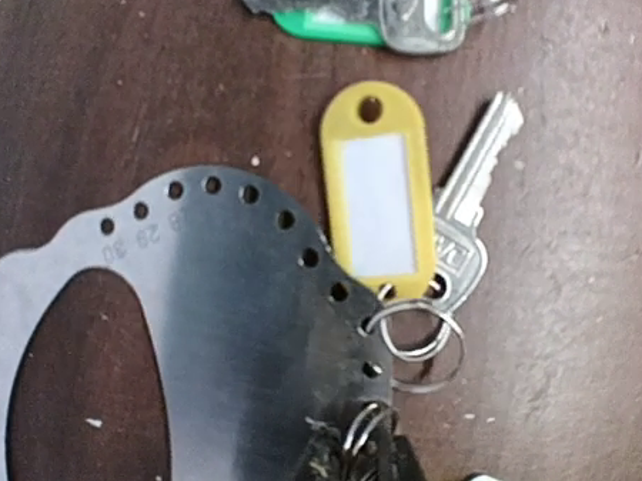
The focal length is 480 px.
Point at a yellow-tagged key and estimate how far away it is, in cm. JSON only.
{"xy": [374, 132], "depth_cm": 10.2}
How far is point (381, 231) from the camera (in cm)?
10.2
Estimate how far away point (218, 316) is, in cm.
10.3
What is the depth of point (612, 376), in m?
0.109
